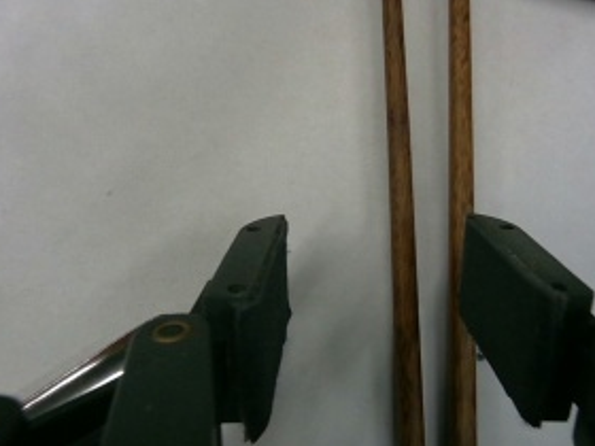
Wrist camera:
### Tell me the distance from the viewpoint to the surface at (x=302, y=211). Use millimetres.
124

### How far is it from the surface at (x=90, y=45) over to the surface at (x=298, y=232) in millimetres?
79

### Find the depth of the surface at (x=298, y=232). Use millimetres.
123

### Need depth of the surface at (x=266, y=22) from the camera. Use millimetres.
134

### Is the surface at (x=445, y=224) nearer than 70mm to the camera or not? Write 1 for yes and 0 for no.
0

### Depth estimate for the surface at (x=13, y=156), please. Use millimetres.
127

